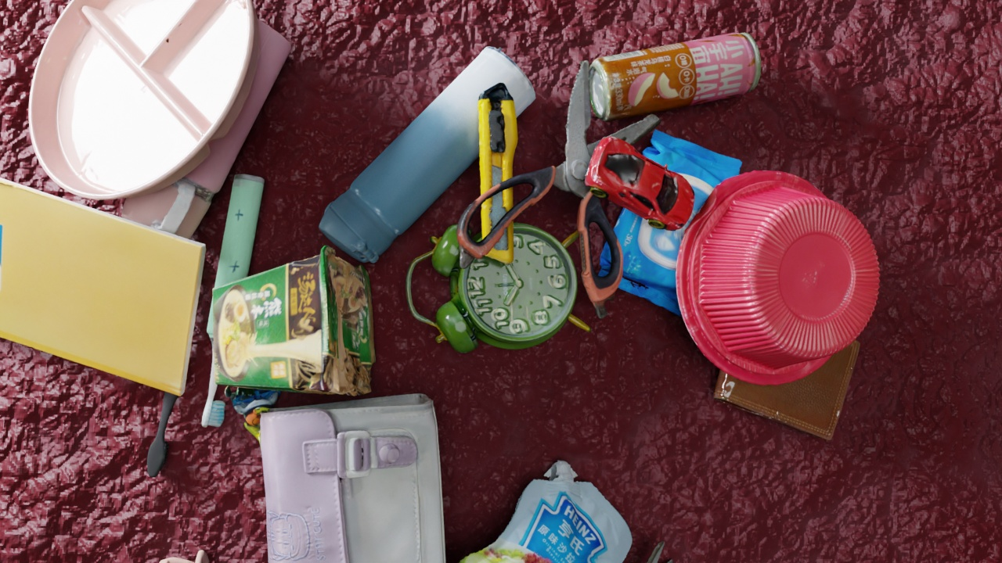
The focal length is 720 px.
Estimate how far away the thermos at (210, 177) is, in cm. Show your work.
Opposite edges: (290, 42), (151, 227)
Actual size parallel to the image plane: about 19.5 cm
Apparent size = sqrt((290 - 151)^2 + (227 - 42)^2) = 231 px
Depth = focal length * actual size / apparent size = 720 * 19.5 / 231 = 60.8 cm
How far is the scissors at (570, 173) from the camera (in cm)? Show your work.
Opposite edges: (583, 62), (601, 317)
Actual size parallel to the image plane: about 21.5 cm
Apparent size = sqrt((601 - 583)^2 + (317 - 62)^2) = 256 px
Depth = focal length * actual size / apparent size = 720 * 21.5 / 256 = 60.5 cm
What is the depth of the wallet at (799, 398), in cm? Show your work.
Opposite edges: (714, 390), (847, 390)
Actual size parallel to the image plane: about 12.5 cm
Apparent size = 847 - 714 = 133 px
Depth = focal length * actual size / apparent size = 720 * 12.5 / 133 = 67.7 cm
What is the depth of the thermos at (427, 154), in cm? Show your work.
Opposite edges: (518, 66), (338, 247)
Actual size parallel to the image plane: about 22.5 cm
Apparent size = sqrt((518 - 338)^2 + (247 - 66)^2) = 255 px
Depth = focal length * actual size / apparent size = 720 * 22.5 / 255 = 63.5 cm
